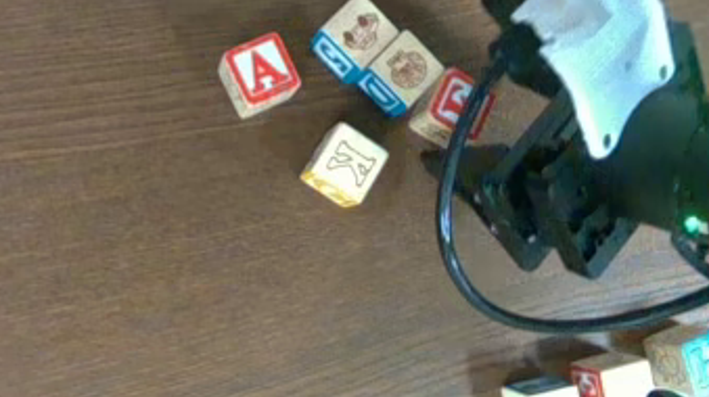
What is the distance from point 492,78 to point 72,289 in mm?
223

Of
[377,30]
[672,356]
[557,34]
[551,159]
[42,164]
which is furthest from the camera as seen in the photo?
[672,356]

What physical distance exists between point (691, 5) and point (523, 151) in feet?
0.807

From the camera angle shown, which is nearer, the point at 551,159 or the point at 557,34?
the point at 557,34

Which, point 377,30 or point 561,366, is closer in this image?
point 377,30

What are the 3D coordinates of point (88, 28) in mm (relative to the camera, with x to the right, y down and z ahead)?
(-139, -89, 344)

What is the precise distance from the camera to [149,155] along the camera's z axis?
13.62 inches

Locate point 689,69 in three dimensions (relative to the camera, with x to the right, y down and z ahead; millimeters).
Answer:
(144, -56, 303)

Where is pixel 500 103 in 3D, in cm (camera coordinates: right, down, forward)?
(8.5, -5.6, 40.7)

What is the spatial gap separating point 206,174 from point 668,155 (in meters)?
0.216

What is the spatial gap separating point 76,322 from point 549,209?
0.750ft

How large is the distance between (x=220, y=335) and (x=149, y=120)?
118 millimetres

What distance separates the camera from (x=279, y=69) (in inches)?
13.31

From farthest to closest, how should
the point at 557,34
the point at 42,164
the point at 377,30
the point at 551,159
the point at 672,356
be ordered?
the point at 672,356 > the point at 377,30 > the point at 42,164 > the point at 551,159 > the point at 557,34

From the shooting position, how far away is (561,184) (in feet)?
0.916

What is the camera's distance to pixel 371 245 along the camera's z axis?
375 mm

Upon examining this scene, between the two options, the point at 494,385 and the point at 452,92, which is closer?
the point at 452,92

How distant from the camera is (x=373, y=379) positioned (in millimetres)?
367

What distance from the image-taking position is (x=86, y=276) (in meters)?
0.331

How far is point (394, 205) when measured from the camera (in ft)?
1.250

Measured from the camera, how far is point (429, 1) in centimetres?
40.1

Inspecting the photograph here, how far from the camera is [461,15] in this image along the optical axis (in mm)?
406

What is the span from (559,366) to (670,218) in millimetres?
158
